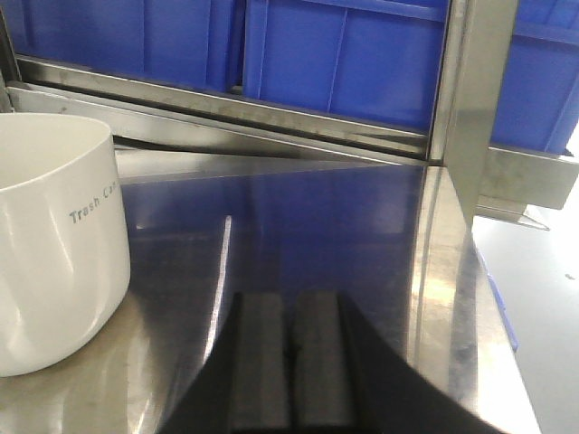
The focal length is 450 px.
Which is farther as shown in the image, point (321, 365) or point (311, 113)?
point (311, 113)

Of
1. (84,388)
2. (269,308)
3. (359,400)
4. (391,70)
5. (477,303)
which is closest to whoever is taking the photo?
(359,400)

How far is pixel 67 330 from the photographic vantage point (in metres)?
0.266

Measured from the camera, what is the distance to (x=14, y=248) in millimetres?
228

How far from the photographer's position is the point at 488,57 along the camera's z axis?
491mm

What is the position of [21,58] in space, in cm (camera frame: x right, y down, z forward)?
(-38.5, -20.6, 64.6)

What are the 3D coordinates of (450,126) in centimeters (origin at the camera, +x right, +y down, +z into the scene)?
(18.8, -8.8, 52.3)

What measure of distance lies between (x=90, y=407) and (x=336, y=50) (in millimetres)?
473

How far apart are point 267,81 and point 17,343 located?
44.6 centimetres

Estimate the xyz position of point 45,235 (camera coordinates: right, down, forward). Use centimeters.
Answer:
(-12.8, 1.8, 23.7)

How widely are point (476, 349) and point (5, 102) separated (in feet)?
2.059

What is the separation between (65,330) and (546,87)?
21.84 inches

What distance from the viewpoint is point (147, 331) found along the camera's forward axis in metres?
0.291

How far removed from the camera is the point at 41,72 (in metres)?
0.637

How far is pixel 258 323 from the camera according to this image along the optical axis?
9.4 cm

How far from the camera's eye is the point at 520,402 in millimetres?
247

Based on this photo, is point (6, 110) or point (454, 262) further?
point (6, 110)

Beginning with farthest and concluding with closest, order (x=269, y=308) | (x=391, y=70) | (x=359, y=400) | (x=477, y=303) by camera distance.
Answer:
(x=391, y=70), (x=477, y=303), (x=269, y=308), (x=359, y=400)

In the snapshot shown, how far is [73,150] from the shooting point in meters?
0.313

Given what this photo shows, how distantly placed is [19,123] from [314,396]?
1.027 feet

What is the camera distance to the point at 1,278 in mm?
231

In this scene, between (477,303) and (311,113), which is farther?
(311,113)

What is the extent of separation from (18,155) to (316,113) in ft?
1.189
